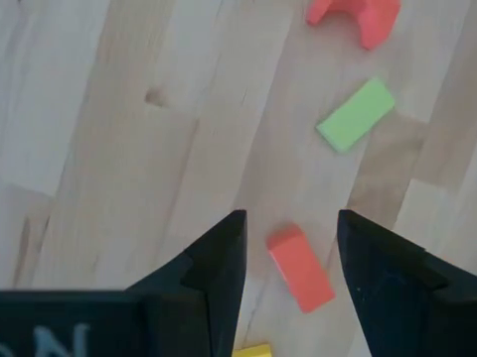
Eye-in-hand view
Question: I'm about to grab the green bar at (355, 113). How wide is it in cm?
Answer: 3.1

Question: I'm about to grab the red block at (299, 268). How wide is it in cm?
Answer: 3.0

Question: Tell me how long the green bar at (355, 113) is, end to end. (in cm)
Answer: 6.5

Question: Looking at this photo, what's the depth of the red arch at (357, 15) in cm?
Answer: 25.6

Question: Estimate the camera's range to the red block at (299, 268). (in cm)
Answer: 25.1

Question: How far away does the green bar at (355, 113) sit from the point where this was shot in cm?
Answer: 26.1

